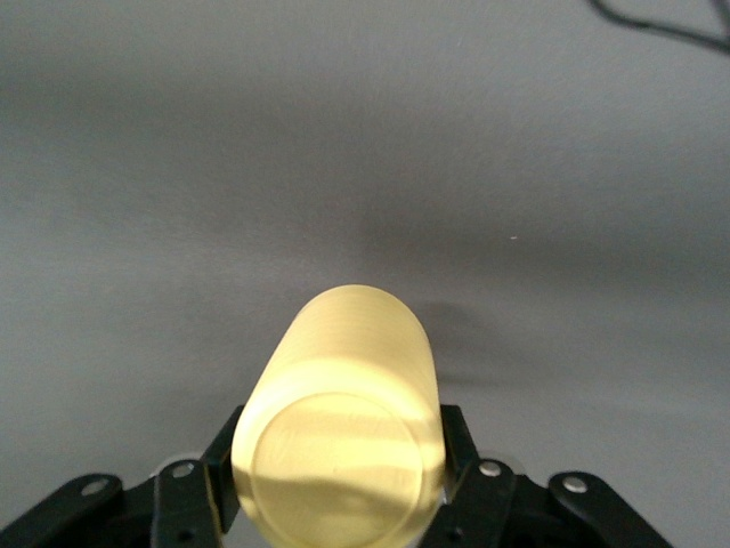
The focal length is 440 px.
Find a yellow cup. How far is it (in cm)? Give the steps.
Location: (338, 456)
Edge pixels: (241, 416), (439, 416)
Size in pixels = 439 - 241 = 198 px
Actual size: about 5.4 cm
Distance from the camera = focal length * actual size / size in pixels = 440 * 5.4 / 198 = 12.0 cm
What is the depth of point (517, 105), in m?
0.25
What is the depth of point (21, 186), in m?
0.26
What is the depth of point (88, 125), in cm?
25.9
